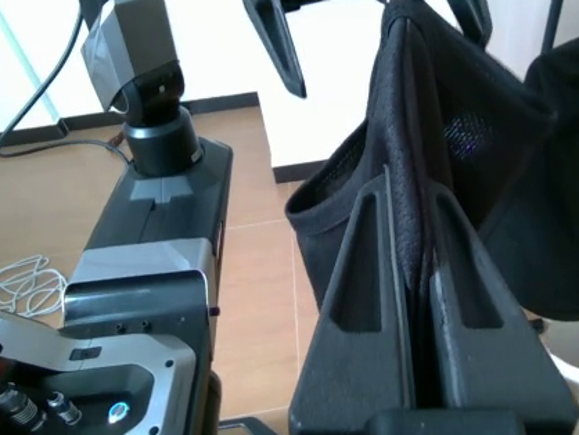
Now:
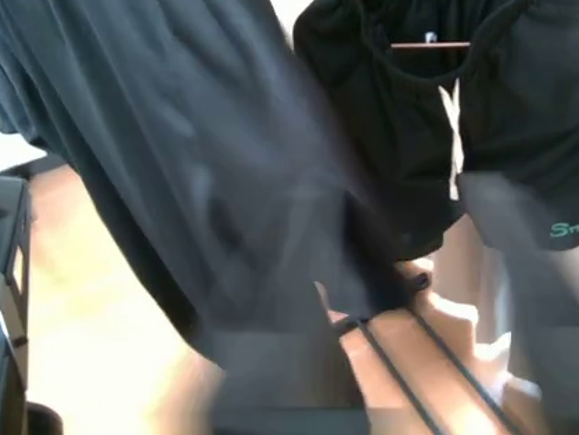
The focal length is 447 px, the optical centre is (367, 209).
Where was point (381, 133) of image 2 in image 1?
out of view
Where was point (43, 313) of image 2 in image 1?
hidden
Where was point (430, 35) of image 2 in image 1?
out of view
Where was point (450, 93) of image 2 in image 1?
out of view
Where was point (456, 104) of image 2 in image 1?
out of view
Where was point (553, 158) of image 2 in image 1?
out of view
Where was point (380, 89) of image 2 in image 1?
out of view
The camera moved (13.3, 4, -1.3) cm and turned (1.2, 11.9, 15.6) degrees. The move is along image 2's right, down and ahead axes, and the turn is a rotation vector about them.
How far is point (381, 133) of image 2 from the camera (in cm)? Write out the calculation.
Match in image 1: out of view, so can't triangulate
Depth by eye ≈ 62.1 cm
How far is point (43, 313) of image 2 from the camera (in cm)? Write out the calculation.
Match in image 1: hidden, so can't triangulate
Depth by eye ≈ 155.1 cm
